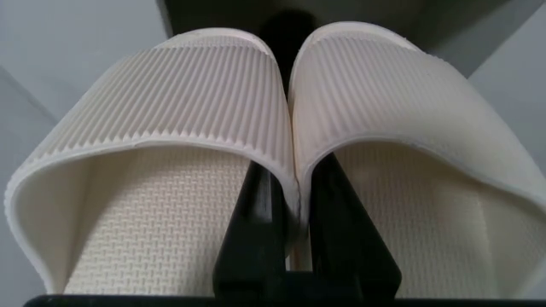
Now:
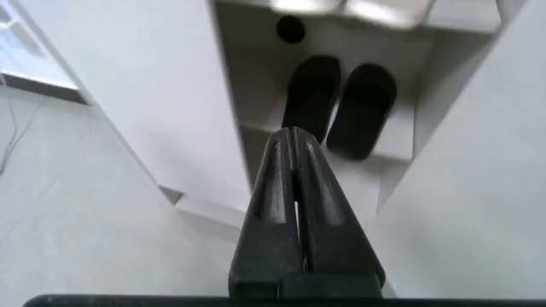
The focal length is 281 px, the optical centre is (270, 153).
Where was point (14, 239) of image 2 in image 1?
out of view
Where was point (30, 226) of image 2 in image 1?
out of view
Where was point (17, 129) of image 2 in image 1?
out of view
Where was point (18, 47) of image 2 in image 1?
out of view
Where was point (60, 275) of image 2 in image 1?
out of view
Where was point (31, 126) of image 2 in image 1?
out of view
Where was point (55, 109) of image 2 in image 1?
out of view
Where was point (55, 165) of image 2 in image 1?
out of view
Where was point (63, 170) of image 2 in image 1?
out of view
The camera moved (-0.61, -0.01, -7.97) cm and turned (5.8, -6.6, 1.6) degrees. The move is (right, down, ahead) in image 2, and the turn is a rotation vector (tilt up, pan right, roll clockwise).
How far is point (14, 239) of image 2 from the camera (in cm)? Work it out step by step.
In image 1: out of view, so can't triangulate
Depth ≈ 85.8 cm
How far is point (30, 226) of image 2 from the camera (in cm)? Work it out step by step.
In image 1: out of view, so can't triangulate
Depth ≈ 87.6 cm
